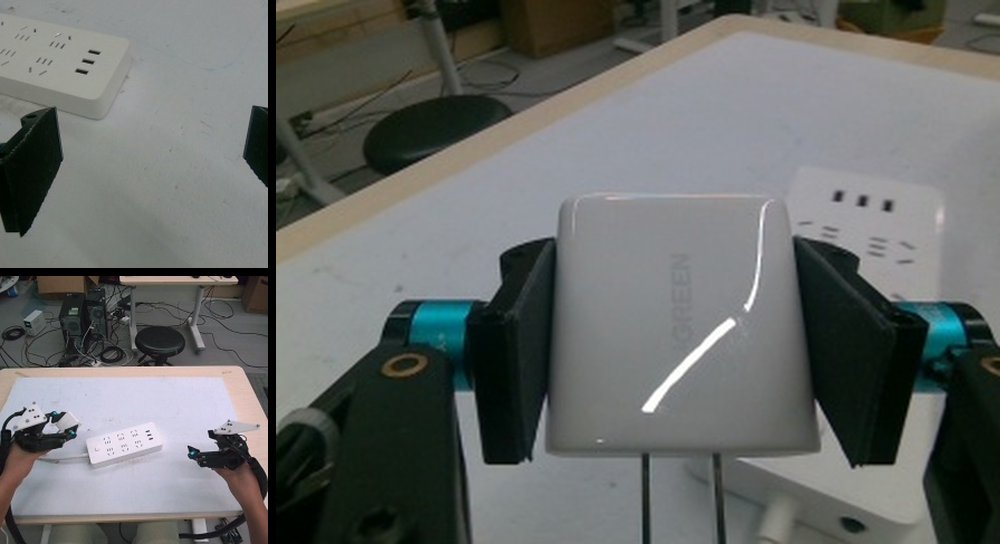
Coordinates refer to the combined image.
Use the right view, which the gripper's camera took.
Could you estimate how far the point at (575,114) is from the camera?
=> It's 46.9 centimeters away.
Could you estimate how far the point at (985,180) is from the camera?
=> It's 35.3 centimeters away.
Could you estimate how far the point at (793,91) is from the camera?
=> It's 47.8 centimeters away.
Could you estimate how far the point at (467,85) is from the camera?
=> It's 215.3 centimeters away.
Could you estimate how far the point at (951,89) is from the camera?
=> It's 45.9 centimeters away.
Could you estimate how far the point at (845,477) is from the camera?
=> It's 17.7 centimeters away.
